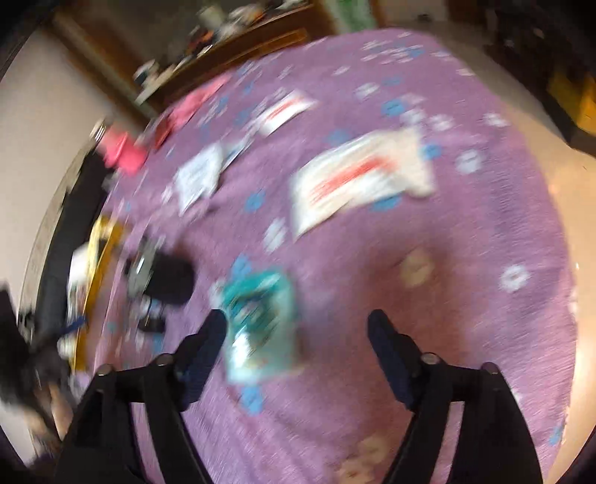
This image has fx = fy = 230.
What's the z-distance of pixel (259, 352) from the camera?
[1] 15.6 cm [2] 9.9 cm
[1] 15.6 cm
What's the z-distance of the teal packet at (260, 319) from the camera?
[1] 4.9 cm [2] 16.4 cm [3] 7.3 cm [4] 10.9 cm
[2] 16.4 cm
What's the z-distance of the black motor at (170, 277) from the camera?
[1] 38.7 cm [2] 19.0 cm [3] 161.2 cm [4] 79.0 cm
[2] 19.0 cm
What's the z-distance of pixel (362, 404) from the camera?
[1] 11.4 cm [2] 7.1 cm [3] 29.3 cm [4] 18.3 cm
[1] 11.4 cm
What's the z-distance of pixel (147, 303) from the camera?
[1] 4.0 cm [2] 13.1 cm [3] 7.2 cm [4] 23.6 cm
[4] 23.6 cm
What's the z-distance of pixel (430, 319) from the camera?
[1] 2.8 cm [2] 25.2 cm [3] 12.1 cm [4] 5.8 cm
[3] 12.1 cm
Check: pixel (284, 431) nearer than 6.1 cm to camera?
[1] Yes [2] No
[2] No
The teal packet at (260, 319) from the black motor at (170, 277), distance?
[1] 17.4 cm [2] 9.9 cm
[2] 9.9 cm
